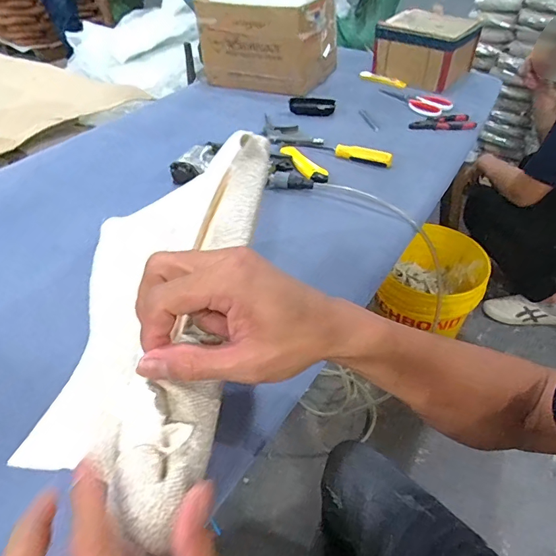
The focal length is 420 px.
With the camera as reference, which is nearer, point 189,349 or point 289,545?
point 189,349

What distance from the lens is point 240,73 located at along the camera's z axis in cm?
112.5

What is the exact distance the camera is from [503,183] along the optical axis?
1334 mm

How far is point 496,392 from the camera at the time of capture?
31.5cm

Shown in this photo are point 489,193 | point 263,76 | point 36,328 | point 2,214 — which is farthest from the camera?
point 489,193

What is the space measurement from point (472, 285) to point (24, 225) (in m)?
1.108

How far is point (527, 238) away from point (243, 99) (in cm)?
111.0

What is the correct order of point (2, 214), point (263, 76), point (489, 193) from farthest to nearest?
1. point (489, 193)
2. point (263, 76)
3. point (2, 214)

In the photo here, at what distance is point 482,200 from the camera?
1390 mm

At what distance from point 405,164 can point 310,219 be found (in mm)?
266

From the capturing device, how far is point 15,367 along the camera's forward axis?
507 mm

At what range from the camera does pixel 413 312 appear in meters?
1.151

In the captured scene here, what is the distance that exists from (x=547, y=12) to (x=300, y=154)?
1.193 m

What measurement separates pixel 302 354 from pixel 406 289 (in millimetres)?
921

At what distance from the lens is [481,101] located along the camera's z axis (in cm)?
111.0

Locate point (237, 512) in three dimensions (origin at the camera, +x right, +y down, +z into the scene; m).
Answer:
(-0.102, 0.602, 1.073)

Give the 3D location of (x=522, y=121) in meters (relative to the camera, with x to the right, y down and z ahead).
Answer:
(0.981, -0.628, 1.645)

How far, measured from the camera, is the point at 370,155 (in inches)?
32.06

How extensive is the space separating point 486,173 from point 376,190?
2.446 ft

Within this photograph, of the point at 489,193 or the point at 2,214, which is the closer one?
the point at 2,214

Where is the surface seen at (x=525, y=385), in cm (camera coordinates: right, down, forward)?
(20.1, 8.7, 32.6)

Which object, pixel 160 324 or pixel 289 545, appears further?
pixel 289 545

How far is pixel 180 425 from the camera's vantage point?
238 mm
